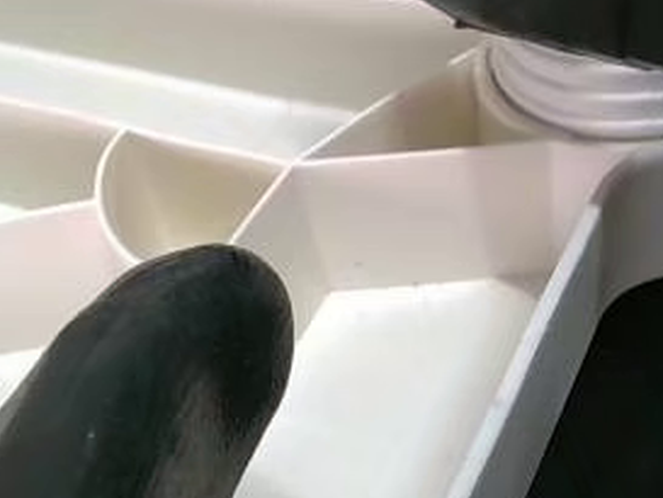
distance camera the spot at (547, 331)
Measure in cm. A rough figure will do. Don't use digits.

Fourteen centimetres.

Compared to the spot at (452, 15), how much farther from the lens is the spot at (207, 163), in cm? A rough figure will do. Don't use digits.

Four centimetres.

quick check: the spot at (3, 166) or the spot at (156, 197) closer to cam?

The spot at (156, 197).

If I drew a straight line from the spot at (3, 166) to the spot at (547, 331), how long would it be, in cm? A rough figure will do. Don't use digits.

Twelve centimetres.

From the viewpoint of this shot, is the spot at (618, 261) under 21 centimetres away?

Yes.

The spot at (253, 392) is less than 6 centimetres from camera, true?

No.

I need the actual distance from the spot at (156, 197) to the spot at (618, 261), not the on-screen one. Measure in cm. A rough figure will do. Don't use digits.

Eight centimetres.

